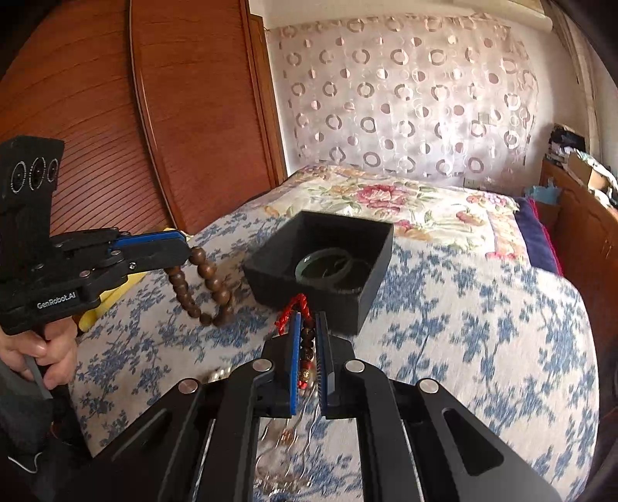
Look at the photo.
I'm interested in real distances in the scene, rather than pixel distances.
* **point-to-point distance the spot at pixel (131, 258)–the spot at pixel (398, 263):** 285 millimetres
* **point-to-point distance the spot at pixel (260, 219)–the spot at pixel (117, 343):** 333 millimetres
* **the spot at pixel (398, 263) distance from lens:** 291 millimetres
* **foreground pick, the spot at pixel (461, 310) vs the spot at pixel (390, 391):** the spot at pixel (390, 391)
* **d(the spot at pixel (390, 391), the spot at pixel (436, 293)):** 213 millimetres
